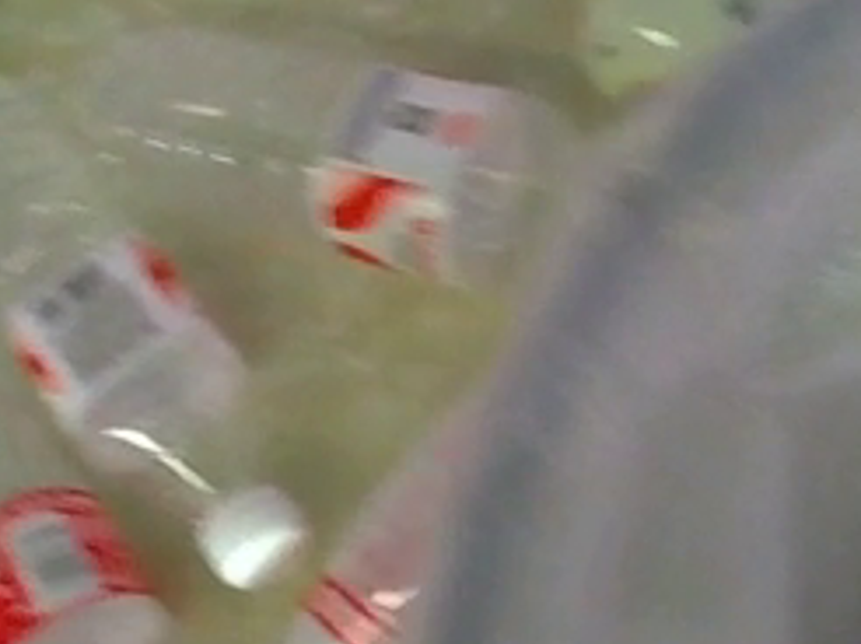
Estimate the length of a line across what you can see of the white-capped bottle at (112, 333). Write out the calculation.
Physical size ≈ 6.1 cm
Edge pixels: (37, 389), (184, 281)
Size in pixels = √((184 − 37)² + (389 − 281)²) = 182 px
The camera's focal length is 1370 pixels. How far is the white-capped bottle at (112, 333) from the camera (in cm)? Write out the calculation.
Depth = focal length × physical size ÷ size in pixels = 1370 × 6.1 ÷ 182 = 45.9 cm
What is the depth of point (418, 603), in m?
0.157
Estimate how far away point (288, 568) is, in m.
0.465
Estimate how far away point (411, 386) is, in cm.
48.0
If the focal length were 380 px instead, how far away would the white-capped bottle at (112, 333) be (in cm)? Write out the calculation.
Depth = focal length × physical size ÷ size in pixels = 380 × 6.1 ÷ 182 = 12.7 cm
